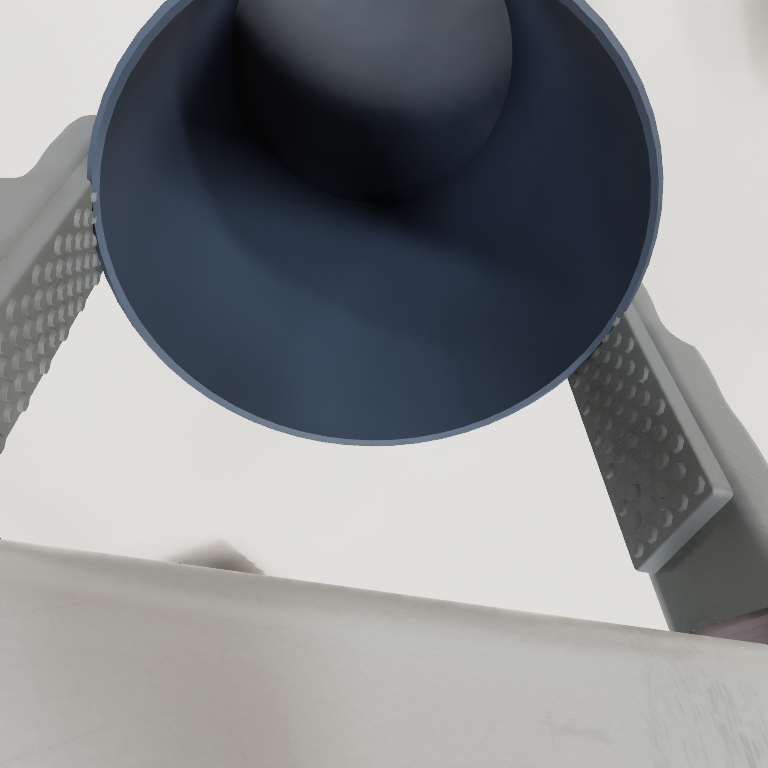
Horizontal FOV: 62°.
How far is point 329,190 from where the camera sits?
0.738 ft

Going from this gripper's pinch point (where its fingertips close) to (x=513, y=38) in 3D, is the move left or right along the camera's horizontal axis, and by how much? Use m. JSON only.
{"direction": "right", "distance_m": 0.043}

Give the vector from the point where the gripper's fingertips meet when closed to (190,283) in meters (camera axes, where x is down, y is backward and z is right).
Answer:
(0.011, -0.004, -0.040)

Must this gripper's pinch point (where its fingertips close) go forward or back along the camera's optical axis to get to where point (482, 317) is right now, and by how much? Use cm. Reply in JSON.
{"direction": "forward", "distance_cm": 2.4}

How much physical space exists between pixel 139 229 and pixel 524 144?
11.2 cm

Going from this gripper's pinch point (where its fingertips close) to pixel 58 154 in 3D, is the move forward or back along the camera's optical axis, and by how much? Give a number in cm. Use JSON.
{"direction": "back", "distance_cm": 3.4}

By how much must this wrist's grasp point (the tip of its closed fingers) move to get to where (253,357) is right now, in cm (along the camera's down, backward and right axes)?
(2.7, -1.1, -2.7)

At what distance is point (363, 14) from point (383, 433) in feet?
0.41

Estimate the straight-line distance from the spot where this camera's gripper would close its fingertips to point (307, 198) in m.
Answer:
0.08

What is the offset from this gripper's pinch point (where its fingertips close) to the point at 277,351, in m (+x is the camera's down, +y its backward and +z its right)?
(0.025, -0.017, -0.022)

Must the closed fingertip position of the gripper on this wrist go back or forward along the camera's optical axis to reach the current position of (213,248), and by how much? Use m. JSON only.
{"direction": "forward", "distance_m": 0.019}

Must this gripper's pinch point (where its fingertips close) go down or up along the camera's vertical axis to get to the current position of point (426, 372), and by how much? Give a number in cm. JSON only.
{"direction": "down", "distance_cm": 3.0}

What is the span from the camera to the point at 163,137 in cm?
13.9

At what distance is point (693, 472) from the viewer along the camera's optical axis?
0.10 m

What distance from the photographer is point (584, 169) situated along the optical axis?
143 millimetres

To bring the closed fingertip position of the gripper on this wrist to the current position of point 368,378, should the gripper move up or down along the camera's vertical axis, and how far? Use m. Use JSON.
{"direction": "down", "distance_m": 0.032}

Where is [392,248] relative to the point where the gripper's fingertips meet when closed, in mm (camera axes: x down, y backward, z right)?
(-10, -63, 7)

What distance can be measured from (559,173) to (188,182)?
0.09 m

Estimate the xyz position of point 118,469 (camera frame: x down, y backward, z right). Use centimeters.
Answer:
(6.7, -50.6, -20.8)

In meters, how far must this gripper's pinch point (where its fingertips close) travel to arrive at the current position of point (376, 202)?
0.09
